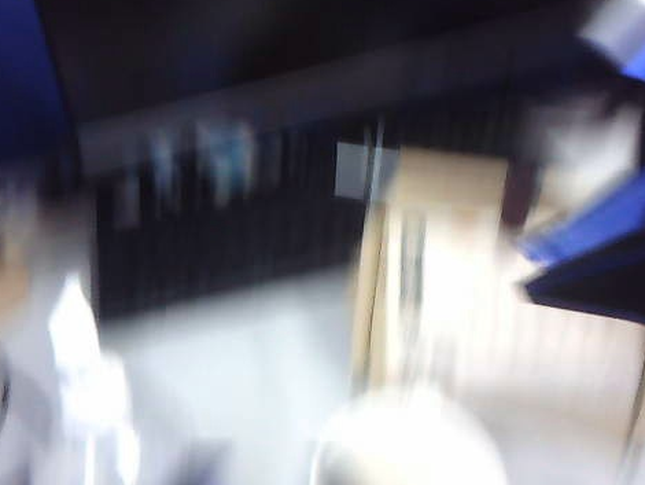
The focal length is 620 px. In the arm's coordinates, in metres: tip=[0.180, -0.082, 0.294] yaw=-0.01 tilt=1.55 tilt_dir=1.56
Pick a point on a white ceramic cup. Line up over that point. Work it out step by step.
White ceramic cup: at (409, 467)
Where the gripper would land: below the image
Gap right in the image ≈ 0.043 m
Gap up in the image ≈ 0.204 m
Image right, in the arm's axes = (cos(yaw), sin(yaw)) = (cos(-0.01), sin(-0.01)) = (1.000, -0.010)
Image up, in the arm's axes = (-sin(yaw), cos(yaw)) = (0.010, 1.000)
Move = gap right * image right + gap up * image up = 0.043 * (1.000, -0.010) + 0.204 * (0.010, 1.000) = (0.045, 0.204) m
Target = tip + move = (0.180, -0.082) + (0.045, 0.204) = (0.225, 0.122) m
Distance to move = sqrt(0.045^2 + 0.204^2) = 0.209 m
Already lined up (within 0.02 m)? 0.209 >= 0.02, so no
